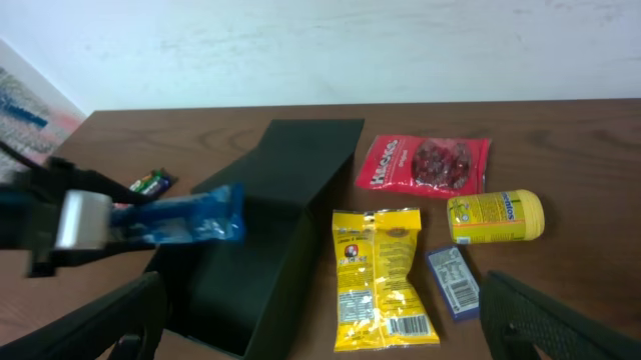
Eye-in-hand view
[request] Quick question, how long is the red packet at x=428, y=166, in mm?
[reply] 163
[request] I want to know how far the blue packet at x=198, y=218 is from the camera. Measure in mm.
[reply] 316
[request] Range to the yellow packet at x=384, y=320, in mm?
[reply] 343
